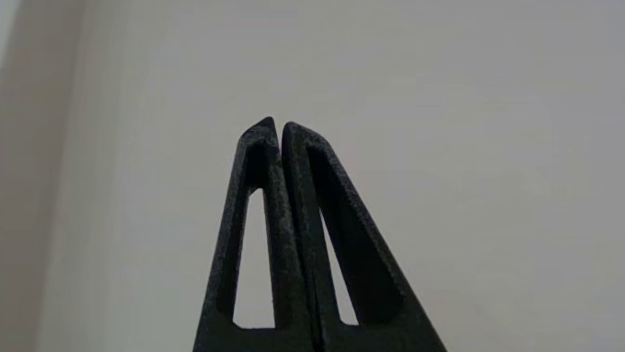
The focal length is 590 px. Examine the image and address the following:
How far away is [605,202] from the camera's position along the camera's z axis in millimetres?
238

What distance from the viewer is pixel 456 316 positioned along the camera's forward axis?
20.7cm

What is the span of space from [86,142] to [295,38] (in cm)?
11.3

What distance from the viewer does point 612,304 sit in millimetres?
212

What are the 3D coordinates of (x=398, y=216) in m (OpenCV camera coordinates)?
(0.032, 0.015, 0.232)

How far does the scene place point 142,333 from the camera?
0.20 meters

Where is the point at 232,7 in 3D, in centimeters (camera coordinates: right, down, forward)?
(-4.3, -8.9, 30.8)

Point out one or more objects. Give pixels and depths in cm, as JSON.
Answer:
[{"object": "counter", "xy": [433, 64], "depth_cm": 28.4}]

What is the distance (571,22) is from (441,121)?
9.8 centimetres

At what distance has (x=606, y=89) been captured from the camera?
0.28m

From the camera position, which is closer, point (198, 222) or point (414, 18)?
point (198, 222)

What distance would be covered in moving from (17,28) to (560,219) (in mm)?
216

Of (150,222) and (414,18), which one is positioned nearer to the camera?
(150,222)

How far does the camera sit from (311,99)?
0.879ft

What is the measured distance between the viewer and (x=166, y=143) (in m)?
0.25

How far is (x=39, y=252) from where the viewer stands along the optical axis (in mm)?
207

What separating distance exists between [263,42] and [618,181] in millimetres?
165

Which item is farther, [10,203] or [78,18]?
[78,18]
